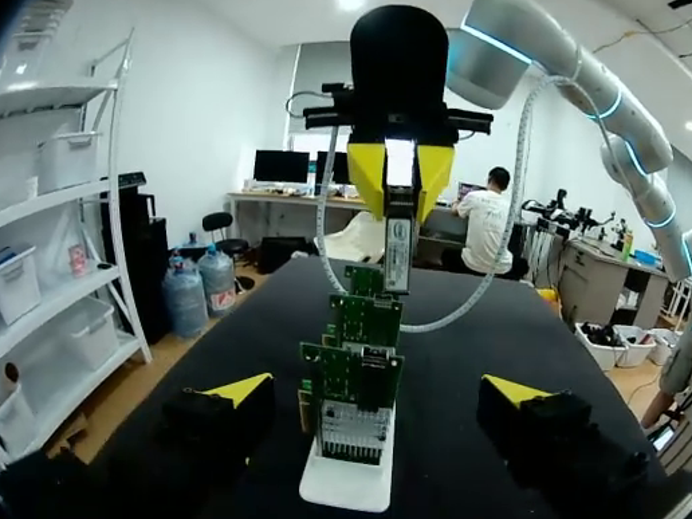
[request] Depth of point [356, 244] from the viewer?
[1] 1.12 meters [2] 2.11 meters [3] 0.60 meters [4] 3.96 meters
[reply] 2
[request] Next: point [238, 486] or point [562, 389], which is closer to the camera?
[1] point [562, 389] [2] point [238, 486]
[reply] 2
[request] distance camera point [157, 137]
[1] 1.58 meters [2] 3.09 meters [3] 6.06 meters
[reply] 1
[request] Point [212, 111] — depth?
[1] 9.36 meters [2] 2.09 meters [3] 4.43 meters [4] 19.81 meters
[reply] 2
